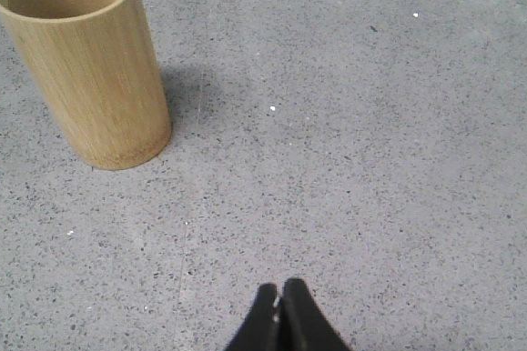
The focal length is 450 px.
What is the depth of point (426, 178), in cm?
35.0
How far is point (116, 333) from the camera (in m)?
0.27
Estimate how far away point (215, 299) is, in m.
0.29
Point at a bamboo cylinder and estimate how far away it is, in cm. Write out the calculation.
Position in the image: (86, 72)
Edge pixels: (36, 82), (155, 53)
Size in the image = √((155 − 36)² + (82 − 53)²) = 122 px
Physical size ≈ 7.2 cm
Depth = focal length × physical size / size in the image = 450 × 7.2 / 122 = 26.6 cm
